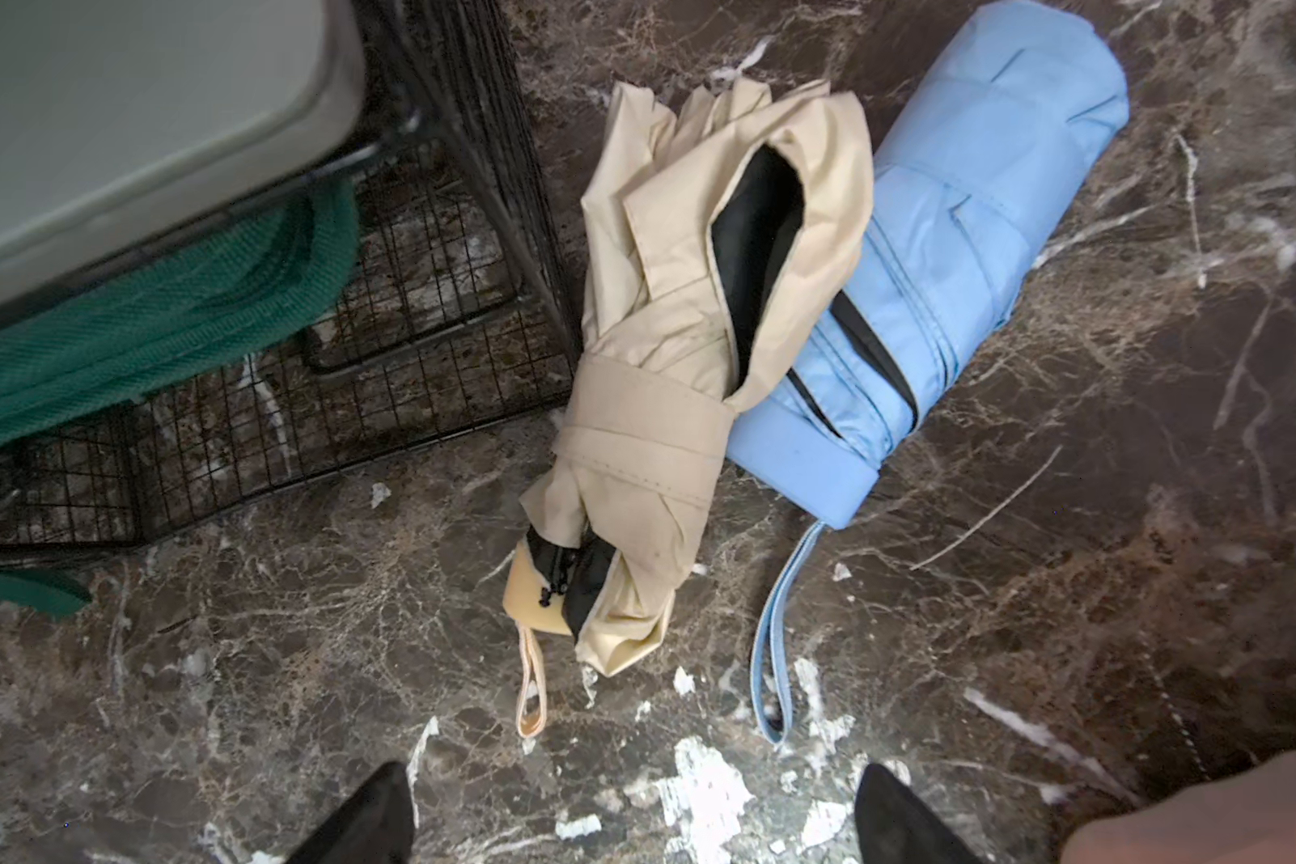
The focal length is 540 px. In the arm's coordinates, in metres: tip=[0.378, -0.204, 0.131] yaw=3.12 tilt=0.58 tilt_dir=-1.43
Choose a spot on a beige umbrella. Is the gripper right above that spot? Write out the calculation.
Beige umbrella: pixel (730, 193)
Spot straight below the gripper: (662, 654)
Gap right in the picture: about 0.022 m
Gap up in the picture: about 0.126 m
Picture right, in the arm's axes = (cos(yaw), sin(yaw)) = (cos(3.12), sin(3.12)) = (-1.000, 0.022)
Picture up, in the arm's axes = (-sin(yaw), cos(yaw)) = (-0.022, -1.000)
Move = gap right * picture right + gap up * picture up = 0.022 * (-1.000, 0.022) + 0.126 * (-0.022, -1.000) = (-0.025, -0.126) m
Goal = tip + move = (0.378, -0.204) + (-0.025, -0.126) = (0.353, -0.330) m
Distance to move = sqrt((-0.025)^2 + (-0.126)^2) = 0.128 m
Lined up (within 0.02 m)? 0.128 >= 0.02, so no
